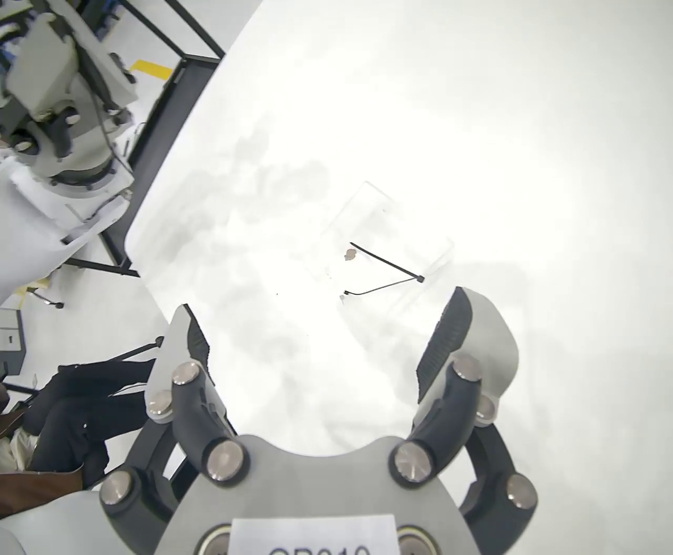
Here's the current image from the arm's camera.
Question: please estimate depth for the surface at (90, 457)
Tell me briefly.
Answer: About 73.2 centimeters.

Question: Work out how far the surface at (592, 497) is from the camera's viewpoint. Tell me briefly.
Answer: Roughly 15.2 centimeters.

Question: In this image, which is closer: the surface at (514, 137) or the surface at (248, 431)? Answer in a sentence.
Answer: The surface at (514, 137) is closer to the camera.

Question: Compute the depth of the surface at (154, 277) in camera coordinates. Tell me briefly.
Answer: 39.3 centimeters, roughly.

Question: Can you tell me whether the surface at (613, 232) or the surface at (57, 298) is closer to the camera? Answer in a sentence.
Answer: The surface at (613, 232) is in front.

